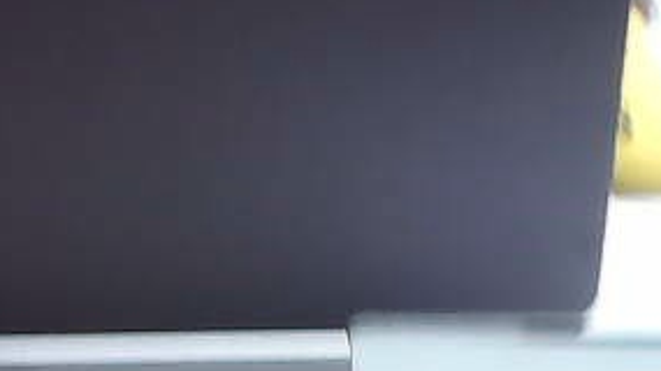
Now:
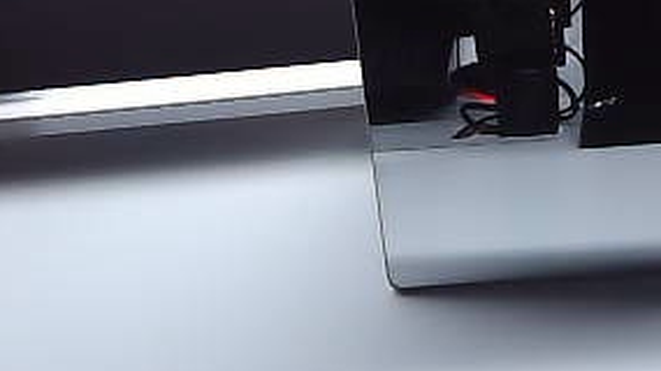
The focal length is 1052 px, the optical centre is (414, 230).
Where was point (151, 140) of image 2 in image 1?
out of view
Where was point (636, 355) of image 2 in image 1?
out of view
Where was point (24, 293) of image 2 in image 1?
out of view
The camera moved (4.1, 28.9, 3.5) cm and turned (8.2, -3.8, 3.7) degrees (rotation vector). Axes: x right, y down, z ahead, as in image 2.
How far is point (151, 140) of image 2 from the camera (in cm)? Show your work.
Match in image 1: out of view, so can't triangulate
Estimated depth ≈ 65.6 cm
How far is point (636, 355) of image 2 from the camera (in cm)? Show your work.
Match in image 1: out of view, so can't triangulate
Estimated depth ≈ 39.7 cm
